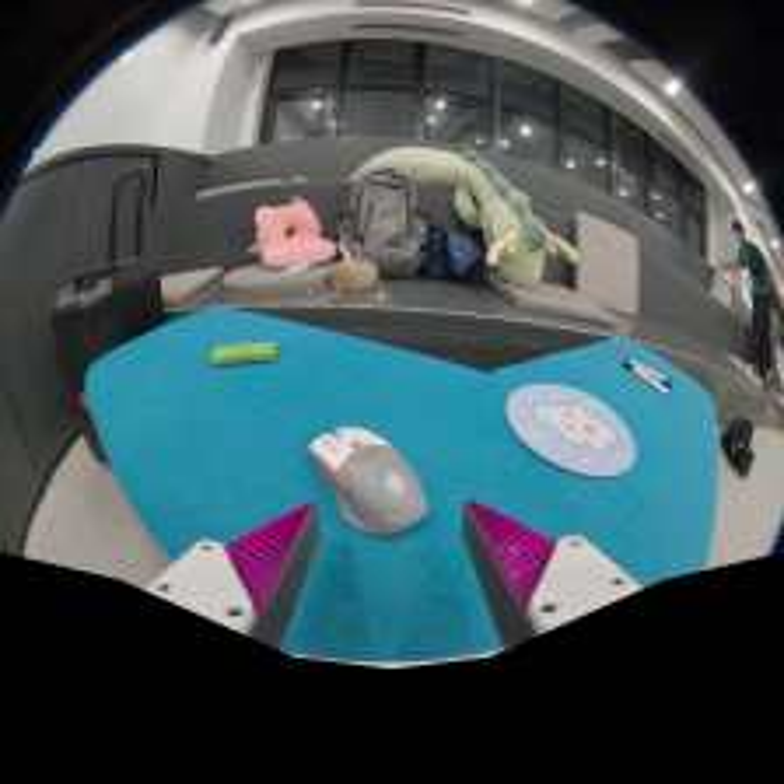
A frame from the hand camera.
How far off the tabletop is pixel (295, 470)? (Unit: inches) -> 0.0 in.
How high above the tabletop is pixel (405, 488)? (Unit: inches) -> 1.2 in.
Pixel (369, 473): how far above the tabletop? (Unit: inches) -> 1.4 in.
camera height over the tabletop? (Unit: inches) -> 8.3 in.
